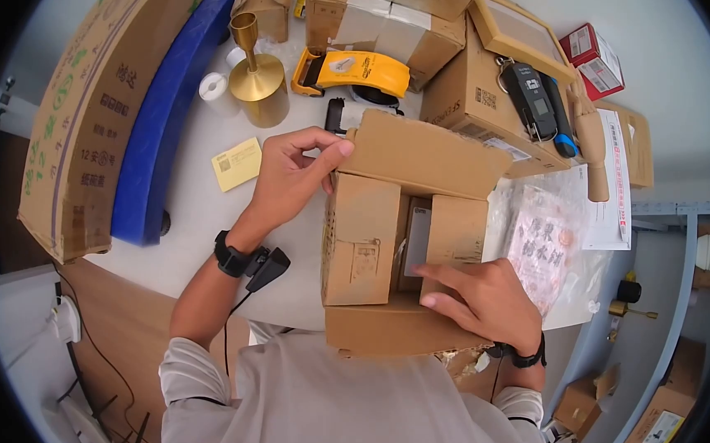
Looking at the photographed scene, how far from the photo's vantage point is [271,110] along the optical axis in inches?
12.47

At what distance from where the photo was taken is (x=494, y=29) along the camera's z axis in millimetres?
202

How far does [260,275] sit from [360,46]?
1.100ft

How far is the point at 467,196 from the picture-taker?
11.74 inches

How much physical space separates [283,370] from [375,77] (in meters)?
0.387

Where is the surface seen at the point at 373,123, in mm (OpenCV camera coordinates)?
(17, -92, 226)

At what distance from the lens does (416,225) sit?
368mm

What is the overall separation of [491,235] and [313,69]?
0.406m

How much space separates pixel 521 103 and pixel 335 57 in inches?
9.92

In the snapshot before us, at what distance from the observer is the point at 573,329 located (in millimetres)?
587

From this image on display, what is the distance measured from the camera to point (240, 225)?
0.262 metres

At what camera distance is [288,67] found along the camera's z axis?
33.4cm

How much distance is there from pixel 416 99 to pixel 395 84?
10.1cm

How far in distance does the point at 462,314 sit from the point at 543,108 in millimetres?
266

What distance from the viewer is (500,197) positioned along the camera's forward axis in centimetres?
40.7

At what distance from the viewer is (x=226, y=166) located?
328mm

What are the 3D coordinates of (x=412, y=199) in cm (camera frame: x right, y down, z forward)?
(8.6, -3.3, 37.3)

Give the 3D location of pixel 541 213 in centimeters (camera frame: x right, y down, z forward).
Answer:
(32.8, -1.3, 36.0)
